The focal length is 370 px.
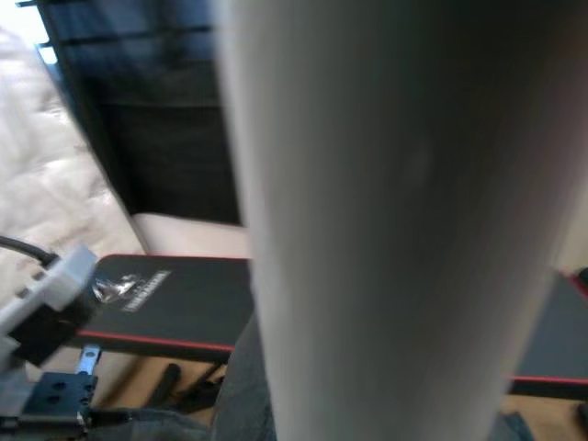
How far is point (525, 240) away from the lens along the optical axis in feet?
0.176

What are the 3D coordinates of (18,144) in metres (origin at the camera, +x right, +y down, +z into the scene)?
(-0.700, -0.179, 0.942)

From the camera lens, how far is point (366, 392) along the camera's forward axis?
0.254ft

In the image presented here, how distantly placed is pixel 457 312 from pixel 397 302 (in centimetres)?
1.0

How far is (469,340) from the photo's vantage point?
0.061 meters

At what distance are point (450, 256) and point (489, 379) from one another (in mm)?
27

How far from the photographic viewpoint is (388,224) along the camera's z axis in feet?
0.204

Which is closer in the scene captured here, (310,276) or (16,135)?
(310,276)

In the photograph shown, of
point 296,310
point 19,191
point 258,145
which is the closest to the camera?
point 258,145

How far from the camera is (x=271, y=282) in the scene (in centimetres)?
7.2

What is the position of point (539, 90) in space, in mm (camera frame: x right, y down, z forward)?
(34, -17, 51)

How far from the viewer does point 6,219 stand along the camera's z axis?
892 mm

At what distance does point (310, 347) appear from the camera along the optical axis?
0.078 meters

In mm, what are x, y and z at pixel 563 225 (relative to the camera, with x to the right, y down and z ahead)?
(44, 2, 60)

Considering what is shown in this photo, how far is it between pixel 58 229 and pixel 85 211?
12.0 cm

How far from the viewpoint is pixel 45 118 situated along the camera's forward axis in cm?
102.8

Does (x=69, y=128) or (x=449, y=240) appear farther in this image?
(x=69, y=128)

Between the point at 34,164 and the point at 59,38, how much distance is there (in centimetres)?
37.2

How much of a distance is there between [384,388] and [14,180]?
3.639 ft

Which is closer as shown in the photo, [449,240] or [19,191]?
[449,240]

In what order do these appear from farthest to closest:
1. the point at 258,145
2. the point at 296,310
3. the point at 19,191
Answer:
1. the point at 19,191
2. the point at 296,310
3. the point at 258,145

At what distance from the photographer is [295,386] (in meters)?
0.080

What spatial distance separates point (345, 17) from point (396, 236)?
1.36 inches
